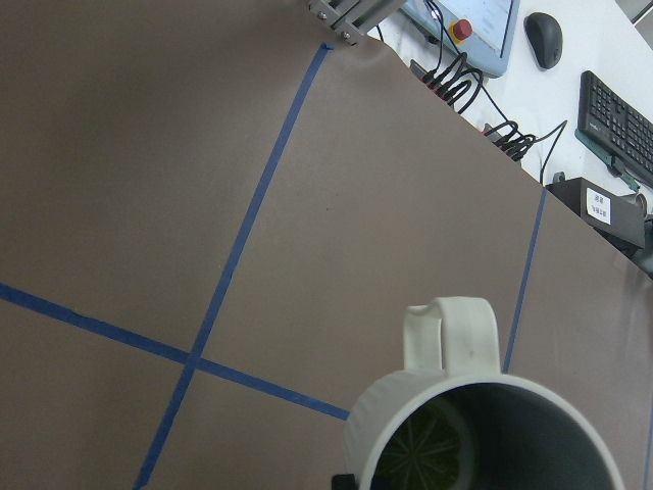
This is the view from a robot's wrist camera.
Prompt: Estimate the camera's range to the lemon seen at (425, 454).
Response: 20.7 cm

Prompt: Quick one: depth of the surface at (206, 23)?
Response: 43.9 cm

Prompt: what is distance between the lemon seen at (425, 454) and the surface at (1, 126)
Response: 36.0 cm

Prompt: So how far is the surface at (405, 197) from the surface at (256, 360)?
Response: 25.4 cm

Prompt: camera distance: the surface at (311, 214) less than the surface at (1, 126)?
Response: no

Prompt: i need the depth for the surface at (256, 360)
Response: 43.1 cm

